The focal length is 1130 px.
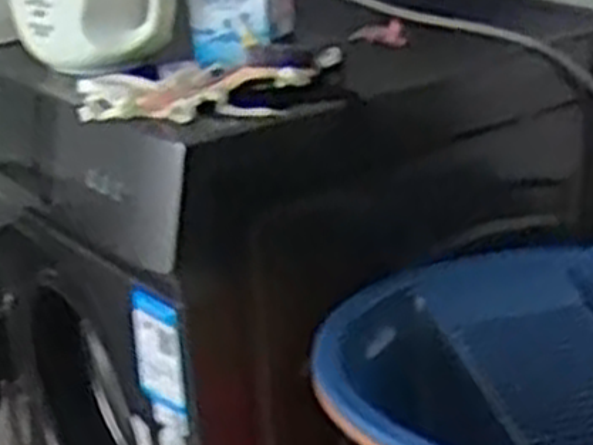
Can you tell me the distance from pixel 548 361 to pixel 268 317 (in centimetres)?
26.7

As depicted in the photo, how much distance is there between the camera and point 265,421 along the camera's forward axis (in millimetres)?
1157

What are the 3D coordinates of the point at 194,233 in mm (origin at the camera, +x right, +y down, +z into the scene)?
(-92, 11, 1003)

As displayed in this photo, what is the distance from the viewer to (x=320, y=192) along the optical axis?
1077mm

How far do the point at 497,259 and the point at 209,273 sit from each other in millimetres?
291

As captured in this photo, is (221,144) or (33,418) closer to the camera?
(221,144)

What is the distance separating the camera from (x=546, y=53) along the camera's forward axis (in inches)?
46.51

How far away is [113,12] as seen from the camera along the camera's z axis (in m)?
1.156

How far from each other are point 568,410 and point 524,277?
14.4cm

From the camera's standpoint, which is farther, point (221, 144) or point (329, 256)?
point (329, 256)

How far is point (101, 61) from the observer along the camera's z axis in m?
1.156

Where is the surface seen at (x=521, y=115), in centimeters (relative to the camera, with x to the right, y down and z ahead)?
(22.7, -10.7, 118.5)

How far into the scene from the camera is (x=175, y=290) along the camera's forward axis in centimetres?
101.0

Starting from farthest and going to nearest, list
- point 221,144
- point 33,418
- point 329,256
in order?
point 33,418, point 329,256, point 221,144

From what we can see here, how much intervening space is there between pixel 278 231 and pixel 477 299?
0.663 ft

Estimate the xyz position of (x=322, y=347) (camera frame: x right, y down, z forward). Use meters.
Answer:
(0.021, 0.106, 0.957)

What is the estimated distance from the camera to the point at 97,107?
3.336 ft

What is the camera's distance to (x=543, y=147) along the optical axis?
1.212 metres

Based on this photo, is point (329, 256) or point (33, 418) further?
point (33, 418)

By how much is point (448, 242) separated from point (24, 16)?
1.634 feet

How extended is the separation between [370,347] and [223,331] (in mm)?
146

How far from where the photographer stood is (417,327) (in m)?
1.058

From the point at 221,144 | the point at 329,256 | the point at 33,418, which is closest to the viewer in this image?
the point at 221,144
